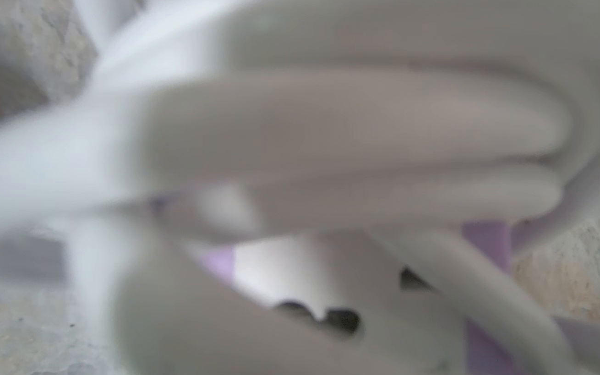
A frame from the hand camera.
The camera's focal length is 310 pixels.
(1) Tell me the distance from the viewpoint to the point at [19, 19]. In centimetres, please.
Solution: Estimated at 9.8 centimetres.
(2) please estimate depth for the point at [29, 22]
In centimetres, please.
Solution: 9.8 centimetres, roughly.
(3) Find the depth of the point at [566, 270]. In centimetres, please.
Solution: Somewhere near 11.4 centimetres.
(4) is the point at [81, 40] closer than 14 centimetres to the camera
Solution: yes
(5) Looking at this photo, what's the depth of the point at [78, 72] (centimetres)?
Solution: That's 9.9 centimetres.
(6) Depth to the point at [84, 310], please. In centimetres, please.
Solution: The depth is 10.1 centimetres.
